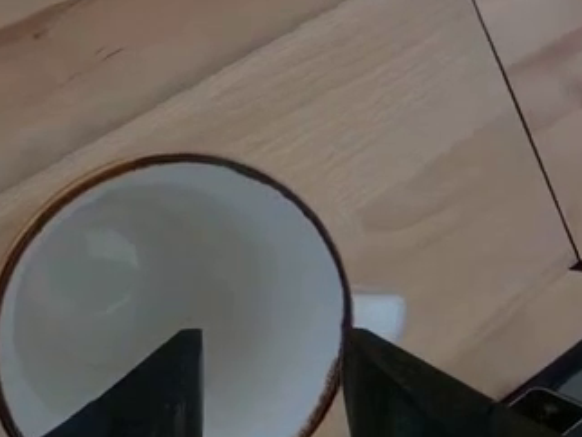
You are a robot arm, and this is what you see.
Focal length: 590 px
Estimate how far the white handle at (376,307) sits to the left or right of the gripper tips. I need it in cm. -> 6.8 cm right.
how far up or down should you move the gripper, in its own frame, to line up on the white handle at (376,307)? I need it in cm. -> Shift 7.5 cm down.
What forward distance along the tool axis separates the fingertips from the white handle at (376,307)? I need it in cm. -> About 18.5 cm, forward only.
